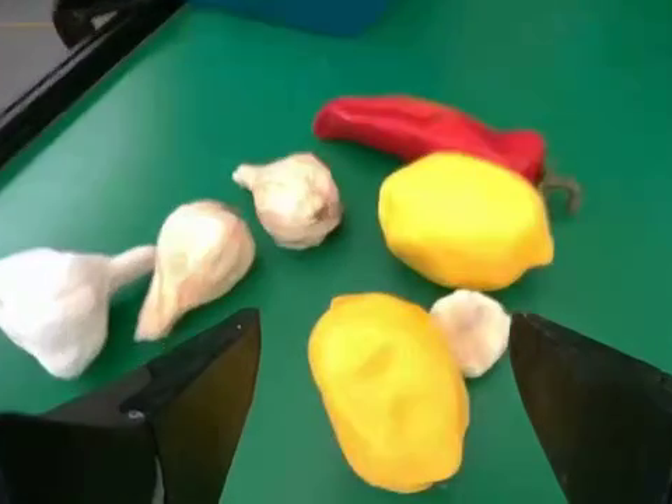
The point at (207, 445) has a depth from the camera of 8.5 cm.
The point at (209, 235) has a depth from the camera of 19.3 cm.
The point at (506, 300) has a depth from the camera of 19.6 cm.
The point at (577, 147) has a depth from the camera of 23.8 cm.
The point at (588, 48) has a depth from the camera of 28.1 cm.
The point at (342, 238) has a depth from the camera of 22.7 cm.
